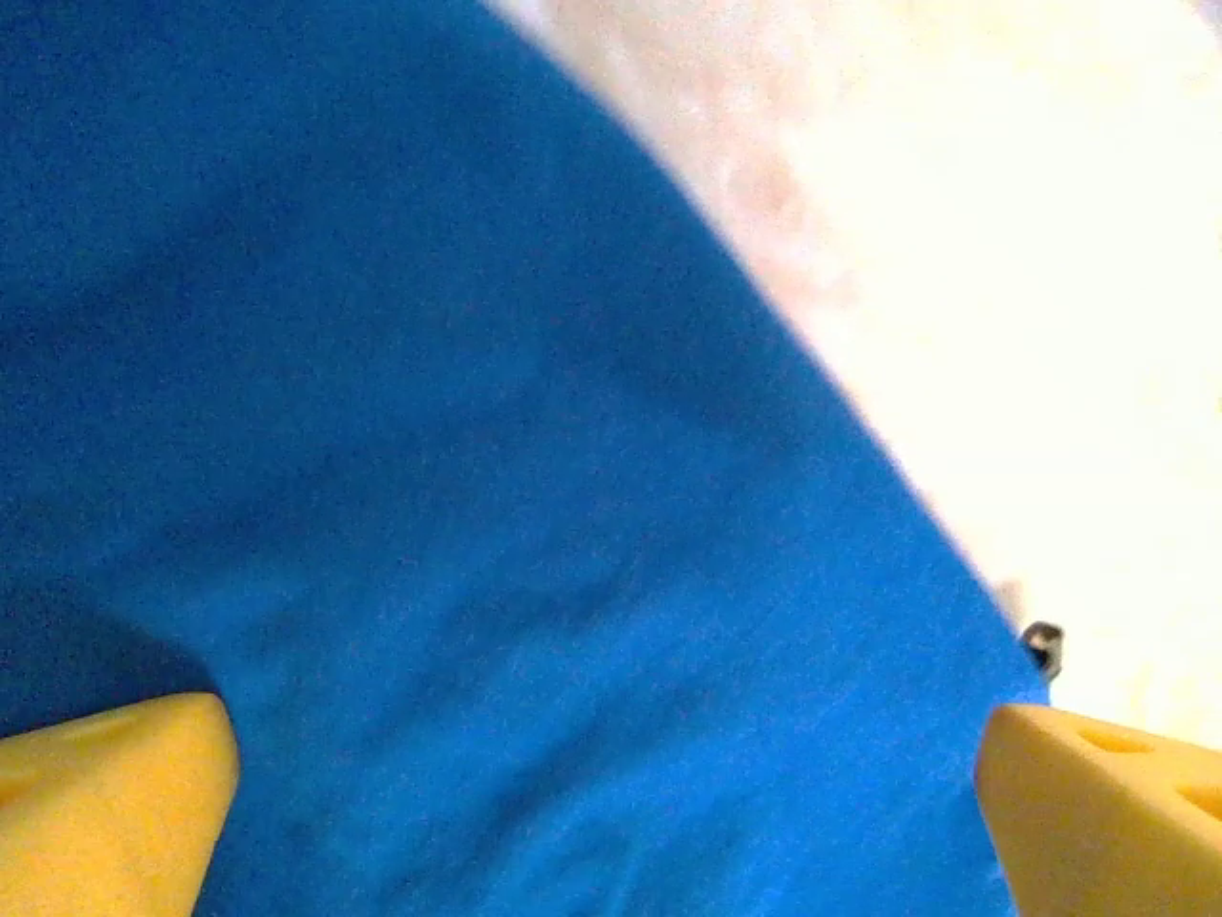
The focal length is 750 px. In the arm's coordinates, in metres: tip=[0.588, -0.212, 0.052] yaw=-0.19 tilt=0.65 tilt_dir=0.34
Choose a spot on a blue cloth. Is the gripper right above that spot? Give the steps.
Blue cloth: at (419, 419)
Spot straight below the gripper: (506, 664)
Gap right in the picture ≈ -0.013 m
Gap up in the picture ≈ 0.039 m
Picture right, in the arm's axes = (cos(yaw), sin(yaw)) = (cos(-0.19), sin(-0.19)) = (0.982, -0.189)
Picture up, in the arm's axes = (-sin(yaw), cos(yaw)) = (0.189, 0.982)
Move = gap right × picture right + gap up × picture up = -0.013 × (0.982, -0.189) + 0.039 × (0.189, 0.982) = (-0.005, 0.041) m
Target = tip + move = (0.588, -0.212) + (-0.005, 0.041) = (0.583, -0.171) m
Distance to move = √((-0.005)² + 0.041²) = 0.041 m
Lined up (within 0.02 m)? 0.041 ≥ 0.02, so no
